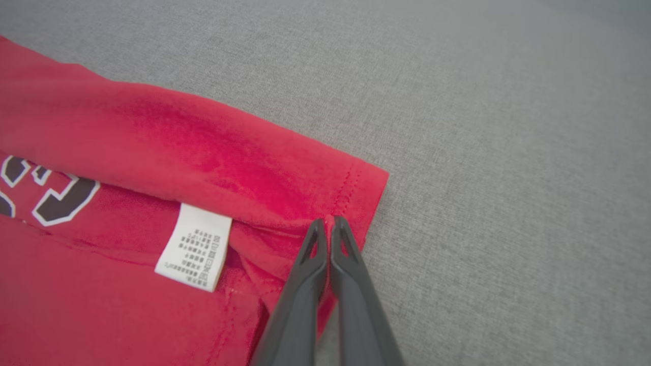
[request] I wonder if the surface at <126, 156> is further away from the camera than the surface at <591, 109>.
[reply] no
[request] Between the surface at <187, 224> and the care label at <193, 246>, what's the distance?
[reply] approximately 11 mm
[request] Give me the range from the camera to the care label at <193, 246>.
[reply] approximately 105 mm
